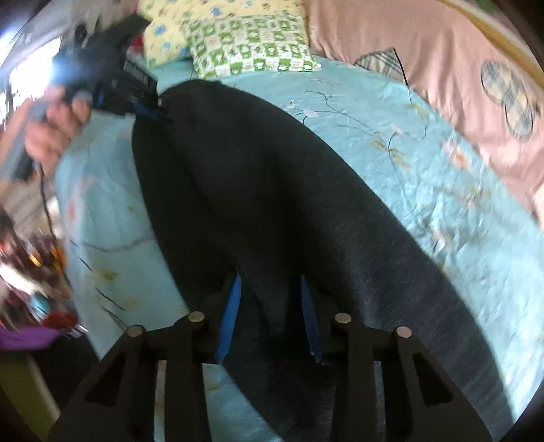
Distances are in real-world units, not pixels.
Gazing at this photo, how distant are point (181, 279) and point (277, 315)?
6.4 centimetres

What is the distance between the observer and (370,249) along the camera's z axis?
0.331 feet

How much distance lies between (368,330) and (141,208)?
179 millimetres

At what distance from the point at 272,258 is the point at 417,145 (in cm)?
35.1

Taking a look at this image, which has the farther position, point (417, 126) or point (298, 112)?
point (417, 126)

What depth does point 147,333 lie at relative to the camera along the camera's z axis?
64 millimetres

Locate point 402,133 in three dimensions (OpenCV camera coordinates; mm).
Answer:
(245, -167, 303)

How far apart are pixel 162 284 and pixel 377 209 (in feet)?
0.47

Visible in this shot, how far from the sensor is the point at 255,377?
0.288ft

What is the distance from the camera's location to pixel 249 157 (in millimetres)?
148

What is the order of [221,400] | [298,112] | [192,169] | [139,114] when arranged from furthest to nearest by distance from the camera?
[298,112] → [139,114] → [192,169] → [221,400]

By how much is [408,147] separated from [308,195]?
0.931ft

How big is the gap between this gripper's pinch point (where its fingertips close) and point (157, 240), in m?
0.09

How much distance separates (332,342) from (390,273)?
0.182 feet

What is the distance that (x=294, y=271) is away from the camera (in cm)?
11.0

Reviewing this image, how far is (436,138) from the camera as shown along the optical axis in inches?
12.41

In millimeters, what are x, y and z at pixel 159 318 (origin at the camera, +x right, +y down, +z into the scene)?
(-69, 60, 109)

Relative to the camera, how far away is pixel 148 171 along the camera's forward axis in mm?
170

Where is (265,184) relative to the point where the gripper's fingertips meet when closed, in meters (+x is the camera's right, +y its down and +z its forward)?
(-0.004, -0.062, 0.005)

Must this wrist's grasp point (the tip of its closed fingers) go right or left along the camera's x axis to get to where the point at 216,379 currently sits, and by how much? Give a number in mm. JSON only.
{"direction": "left", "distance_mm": 32}

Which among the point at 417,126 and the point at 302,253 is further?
the point at 417,126

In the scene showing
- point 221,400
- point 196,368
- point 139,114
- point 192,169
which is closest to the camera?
point 196,368

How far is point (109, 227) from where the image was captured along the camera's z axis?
0.14m

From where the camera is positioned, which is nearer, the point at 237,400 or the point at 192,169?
the point at 237,400

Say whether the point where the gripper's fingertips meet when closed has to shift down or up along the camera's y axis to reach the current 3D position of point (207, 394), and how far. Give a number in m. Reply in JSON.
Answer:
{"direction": "down", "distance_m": 0.061}

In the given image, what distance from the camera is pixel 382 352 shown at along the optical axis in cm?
6.0

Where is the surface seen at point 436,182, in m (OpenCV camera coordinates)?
(0.247, -0.061, 0.234)
